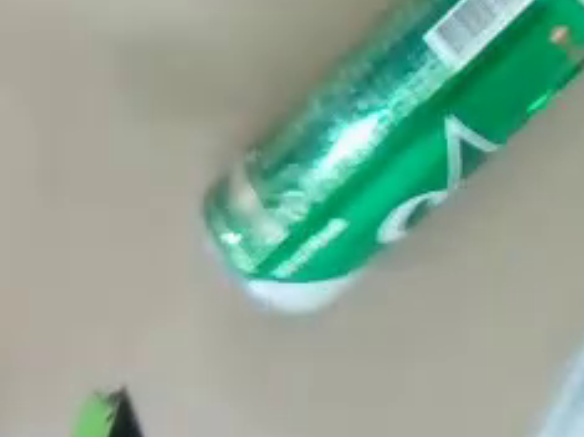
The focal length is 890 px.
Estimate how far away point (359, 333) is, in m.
0.341
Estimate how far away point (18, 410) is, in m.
0.359
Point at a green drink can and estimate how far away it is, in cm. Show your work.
Pixel: (500, 26)
Edge pixels: (344, 61), (462, 178)
Apparent span = sqrt((462 - 344)^2 + (178 - 61)^2) = 166 px
Real span: about 4.7 cm
Depth = focal length * real span / apparent span = 890 * 4.7 / 166 = 25.2 cm
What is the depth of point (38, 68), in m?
0.293
